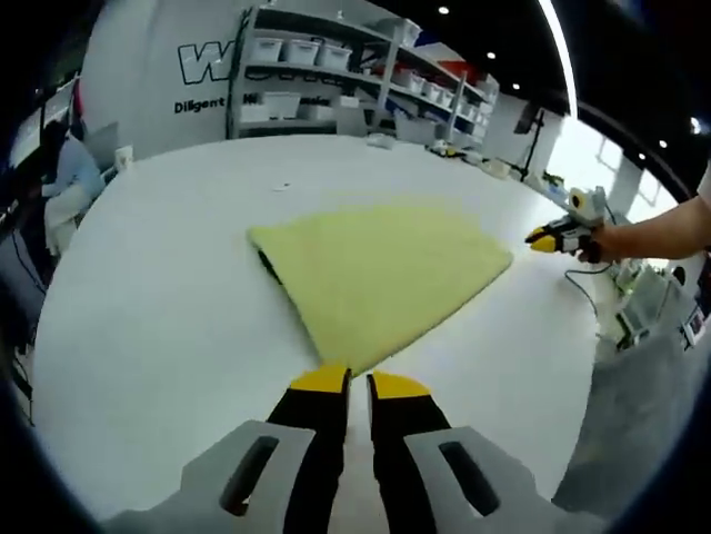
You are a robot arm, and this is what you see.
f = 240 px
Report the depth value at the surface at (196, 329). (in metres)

approximately 0.160 m

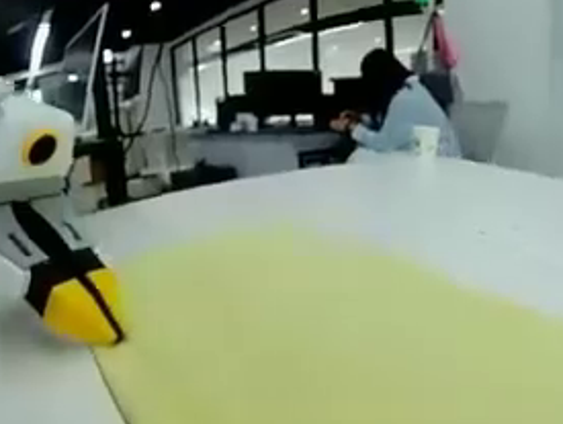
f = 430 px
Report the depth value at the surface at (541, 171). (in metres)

approximately 2.198 m

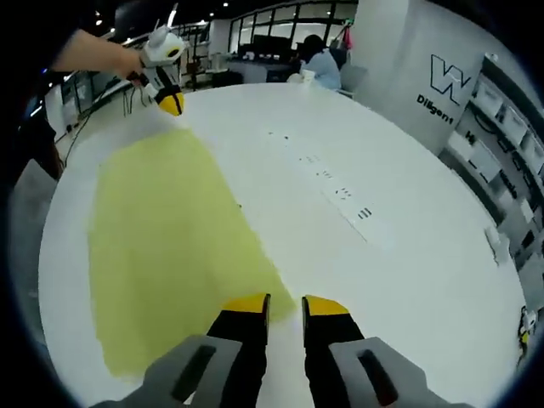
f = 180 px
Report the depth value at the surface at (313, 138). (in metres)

approximately 0.333 m

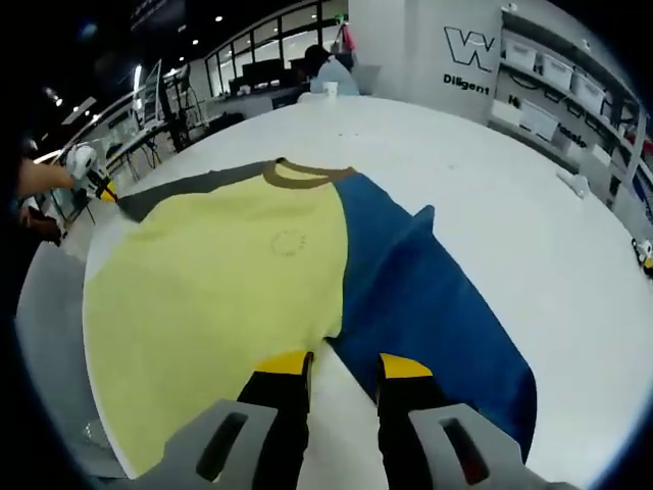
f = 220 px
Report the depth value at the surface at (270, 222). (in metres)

approximately 0.219 m

